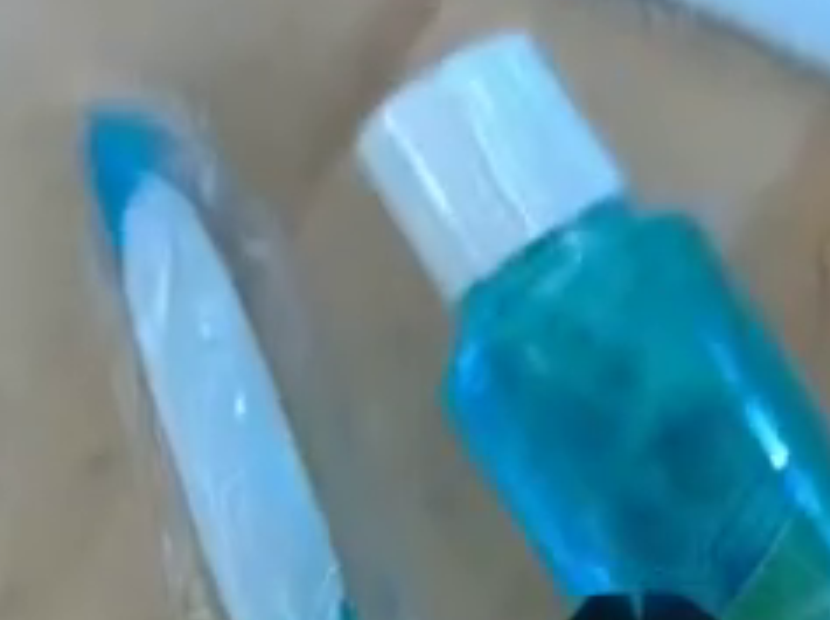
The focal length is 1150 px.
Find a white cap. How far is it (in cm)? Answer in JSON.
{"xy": [488, 159], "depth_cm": 11.1}
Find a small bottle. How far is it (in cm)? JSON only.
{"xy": [649, 439], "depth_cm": 11.1}
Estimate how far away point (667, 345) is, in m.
0.112
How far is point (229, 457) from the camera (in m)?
0.112
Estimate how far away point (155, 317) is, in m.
0.114
